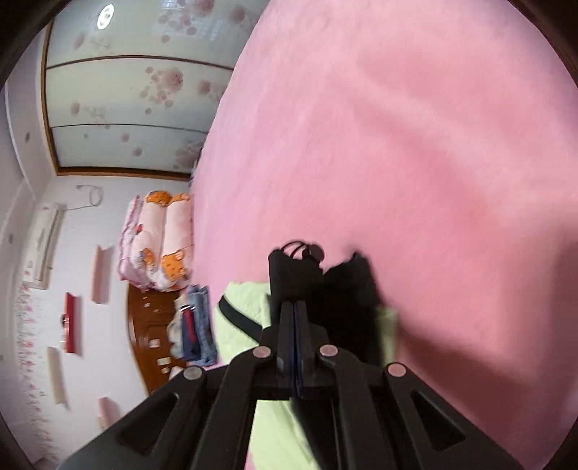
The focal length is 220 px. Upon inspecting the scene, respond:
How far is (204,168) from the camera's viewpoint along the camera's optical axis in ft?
3.66

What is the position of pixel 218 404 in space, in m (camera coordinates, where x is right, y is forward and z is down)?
(-0.021, 0.052, 0.047)

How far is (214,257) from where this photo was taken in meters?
0.69

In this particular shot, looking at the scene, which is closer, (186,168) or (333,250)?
(333,250)

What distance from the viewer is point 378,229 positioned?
0.516 ft

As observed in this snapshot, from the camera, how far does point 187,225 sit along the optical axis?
1370 mm

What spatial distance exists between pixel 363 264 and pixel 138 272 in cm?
158.3

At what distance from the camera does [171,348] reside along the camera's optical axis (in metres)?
1.38

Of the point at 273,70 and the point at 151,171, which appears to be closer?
the point at 273,70

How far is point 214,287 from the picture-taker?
0.67 m

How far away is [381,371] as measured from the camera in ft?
0.23

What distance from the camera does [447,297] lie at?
105mm

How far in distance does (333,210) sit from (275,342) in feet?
0.48

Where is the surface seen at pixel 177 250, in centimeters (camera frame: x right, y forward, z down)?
(-69.9, 126.4, 1.5)

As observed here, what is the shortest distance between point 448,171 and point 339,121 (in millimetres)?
135

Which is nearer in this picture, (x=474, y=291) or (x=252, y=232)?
(x=474, y=291)

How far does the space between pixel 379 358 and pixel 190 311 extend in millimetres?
743

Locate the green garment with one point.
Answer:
(245, 318)
